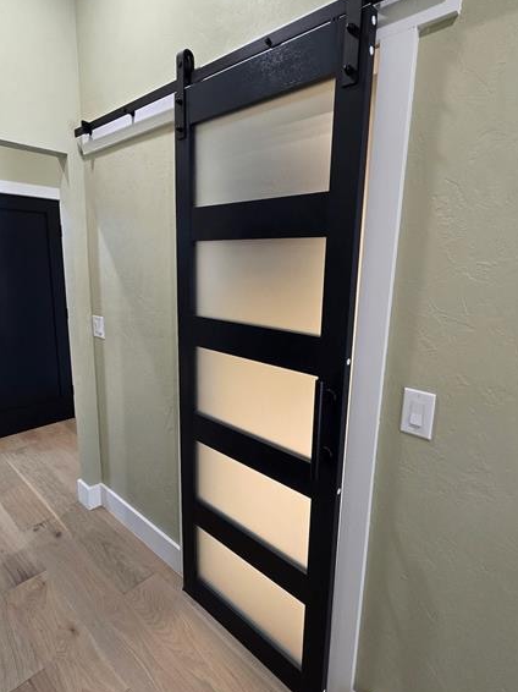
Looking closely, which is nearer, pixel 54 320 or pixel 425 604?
pixel 425 604

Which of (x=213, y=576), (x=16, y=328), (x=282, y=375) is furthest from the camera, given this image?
(x=16, y=328)

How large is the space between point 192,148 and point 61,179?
1163mm

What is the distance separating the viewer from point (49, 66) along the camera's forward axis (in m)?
1.80

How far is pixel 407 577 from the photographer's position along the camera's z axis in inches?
42.7

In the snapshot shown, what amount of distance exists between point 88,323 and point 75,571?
4.35ft

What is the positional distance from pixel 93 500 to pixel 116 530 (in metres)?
0.30

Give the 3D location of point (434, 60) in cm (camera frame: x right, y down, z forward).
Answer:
(42, -68, 86)

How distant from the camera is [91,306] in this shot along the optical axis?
214 centimetres

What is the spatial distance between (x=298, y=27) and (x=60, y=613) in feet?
7.97

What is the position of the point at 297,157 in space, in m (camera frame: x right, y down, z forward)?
(0.12, -0.58, 1.11)

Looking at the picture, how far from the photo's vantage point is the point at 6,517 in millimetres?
2274

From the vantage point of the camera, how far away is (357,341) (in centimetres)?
106

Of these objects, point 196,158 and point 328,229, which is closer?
point 328,229

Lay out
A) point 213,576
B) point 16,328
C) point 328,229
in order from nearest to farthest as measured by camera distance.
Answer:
point 328,229
point 213,576
point 16,328

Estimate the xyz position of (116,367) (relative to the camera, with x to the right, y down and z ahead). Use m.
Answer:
(-0.81, 0.12, 2.06)

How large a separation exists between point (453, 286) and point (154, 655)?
1769 mm

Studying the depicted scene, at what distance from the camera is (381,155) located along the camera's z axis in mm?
949

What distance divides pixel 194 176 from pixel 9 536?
2253 millimetres

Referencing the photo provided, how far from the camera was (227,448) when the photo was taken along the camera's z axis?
1434mm

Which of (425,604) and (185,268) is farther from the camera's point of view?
(185,268)

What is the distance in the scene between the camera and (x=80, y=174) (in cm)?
197

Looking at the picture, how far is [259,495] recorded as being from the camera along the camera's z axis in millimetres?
1402
